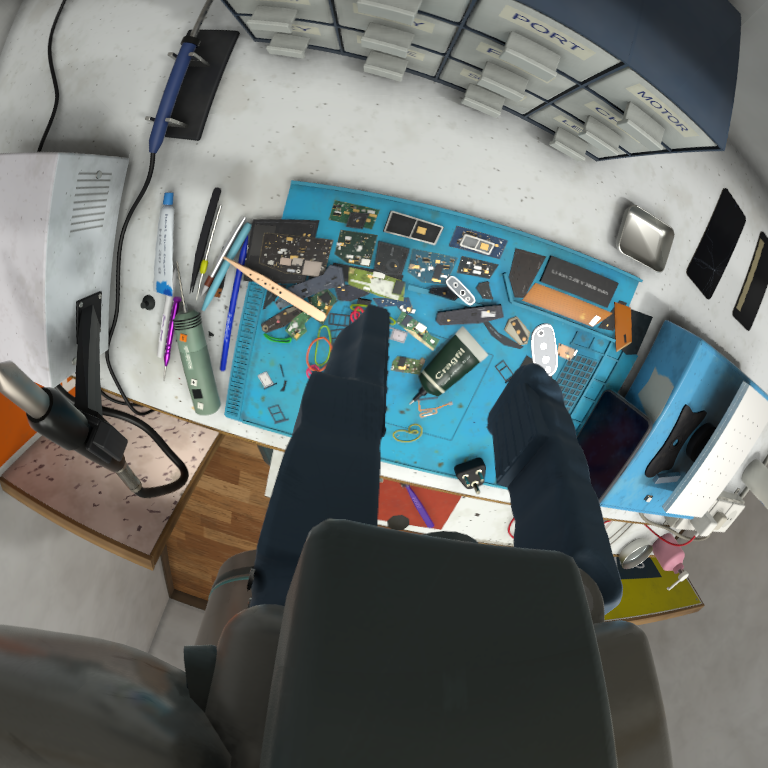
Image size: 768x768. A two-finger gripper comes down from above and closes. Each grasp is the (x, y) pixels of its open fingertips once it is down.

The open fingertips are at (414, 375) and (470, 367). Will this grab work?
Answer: No

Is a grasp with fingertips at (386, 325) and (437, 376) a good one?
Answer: No

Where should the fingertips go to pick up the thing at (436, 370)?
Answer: [[422, 352], [461, 388]]

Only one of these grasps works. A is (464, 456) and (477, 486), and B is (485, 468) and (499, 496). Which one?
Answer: A

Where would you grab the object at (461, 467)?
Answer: [[450, 479], [492, 465]]

